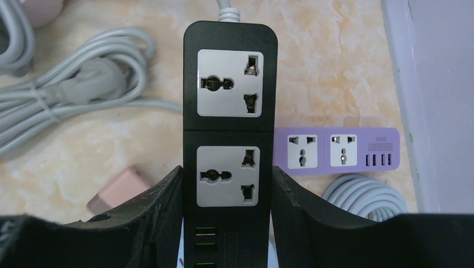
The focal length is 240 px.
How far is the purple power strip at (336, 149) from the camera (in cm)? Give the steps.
Physical size ~ 4.7 cm
Opposite edges: (336, 128), (336, 172)
Size in pixels = 172 - 128 = 44 px
Distance = focal length * physical size / size in pixels = 240 * 4.7 / 44 = 25.6 cm
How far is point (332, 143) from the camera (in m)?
0.252
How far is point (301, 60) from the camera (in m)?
0.275
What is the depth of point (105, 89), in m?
0.185
